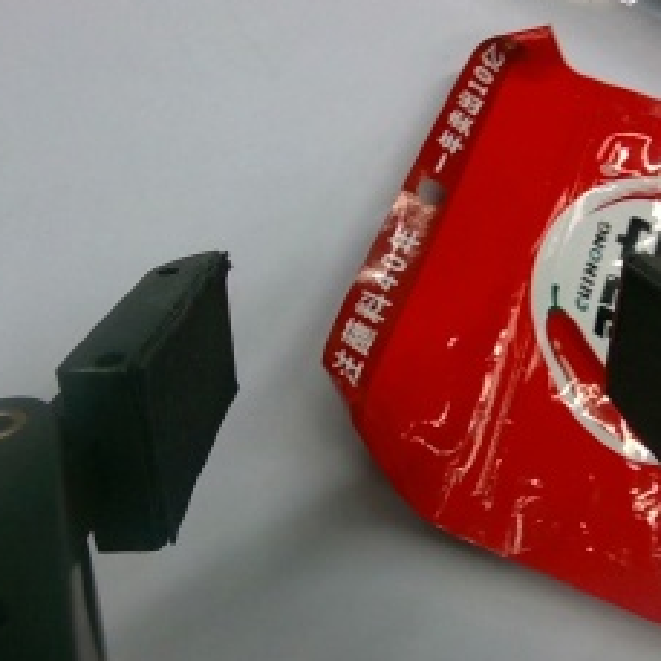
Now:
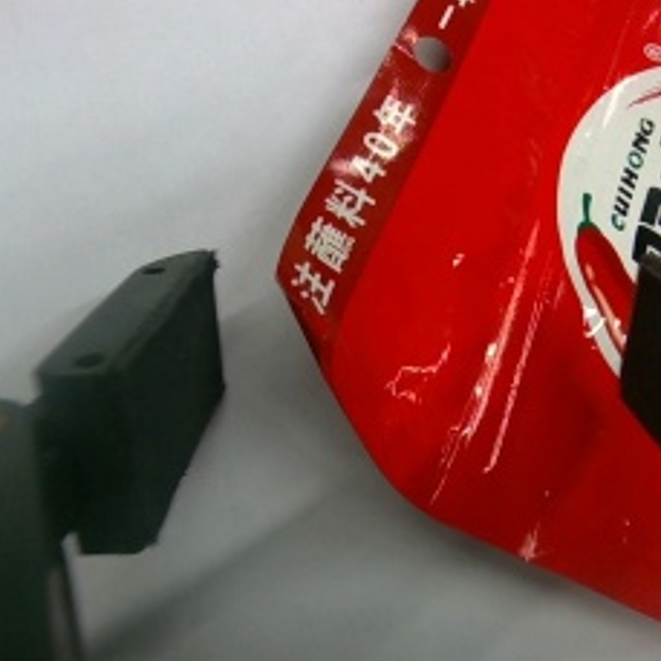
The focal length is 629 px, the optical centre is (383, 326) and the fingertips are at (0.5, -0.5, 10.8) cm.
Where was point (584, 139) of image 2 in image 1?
[553, 243]
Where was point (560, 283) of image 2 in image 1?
[533, 355]
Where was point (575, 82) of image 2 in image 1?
[546, 198]
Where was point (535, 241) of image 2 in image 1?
[514, 324]
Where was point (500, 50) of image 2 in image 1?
[484, 182]
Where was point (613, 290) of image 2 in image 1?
[577, 357]
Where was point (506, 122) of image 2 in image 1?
[490, 236]
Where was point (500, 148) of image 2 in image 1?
[485, 256]
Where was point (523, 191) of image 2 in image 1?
[504, 287]
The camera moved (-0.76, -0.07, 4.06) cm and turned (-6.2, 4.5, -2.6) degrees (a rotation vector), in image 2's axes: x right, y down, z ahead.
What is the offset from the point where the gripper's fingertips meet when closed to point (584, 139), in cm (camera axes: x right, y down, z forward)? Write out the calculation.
Match in image 1: (553, 243)
Lens distortion: small
With the camera's turn undone = (553, 243) rotated by (6.2, -4.5, 2.6) degrees = (509, 181)
Shift in x = 509 - 584 = -75 px
Pixels from centre = 509 - 383 = 126 px
Depth = (focal length * move right - pixels from centre * move ahead) / shift = (629 * (-0.76) - 126 * 4.06) / (-75) = (-478.04 - 511.56) / (-75) = -989.6 / (-75) = 13.2 cm
Right of the camera = (x - centre x) * depth / focal length = (584 - 383) * 13.2 / 629 = 4.2 cm
Down from the camera = (y - centre y) * depth / focal length = (139 - 326) * 13.2 / 629 = -3.9 cm
Offset = (right, down, depth) - fingertips = (4.2, -3.9, 13.2) - (0.5, -0.5, 10.8) = (3.7, -3.4, 2.4) cm
Would the fingertips close on that exact spot? no
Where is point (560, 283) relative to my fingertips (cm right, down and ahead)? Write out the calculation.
Match in image 1: (533, 355)
Lens distortion: small
With the camera's turn undone = (533, 355) rotated by (6.2, -4.5, 2.6) degrees = (482, 293)
Shift in x = 482 - 560 = -78 px
Pixels from centre = 482 - 383 = 99 px
Depth = (focal length * move right - pixels from centre * move ahead) / shift = (629 * (-0.76) - 99 * 4.06) / (-78) = (-478.04 - 401.94) / (-78) = -879.98 / (-78) = 11.3 cm
Right of the camera = (x - centre x) * depth / focal length = (560 - 383) * 11.3 / 629 = 3.2 cm
Down from the camera = (y - centre y) * depth / focal length = (283 - 326) * 11.3 / 629 = -0.8 cm
Offset = (right, down, depth) - fingertips = (3.2, -0.8, 11.3) - (0.5, -0.5, 10.8) = (2.7, -0.3, 0.5) cm
Would the fingertips close on that exact spot? maybe
